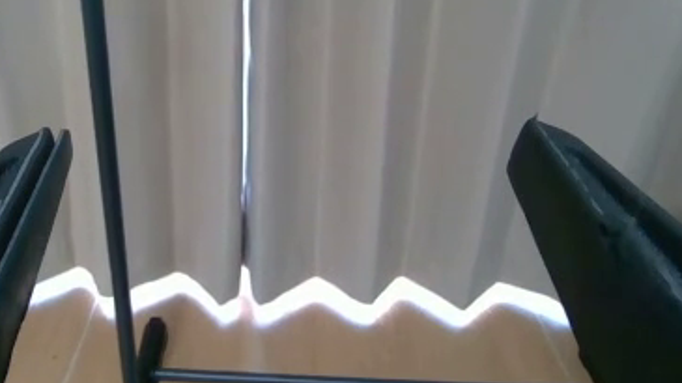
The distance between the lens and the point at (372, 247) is 105.1 centimeters.
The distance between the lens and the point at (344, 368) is 102.2 centimeters.
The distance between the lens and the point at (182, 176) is 100.3 centimeters.
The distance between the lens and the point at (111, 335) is 101.1 centimeters.
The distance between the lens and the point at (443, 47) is 90.9 centimeters.
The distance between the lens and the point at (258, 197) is 99.3 centimeters.
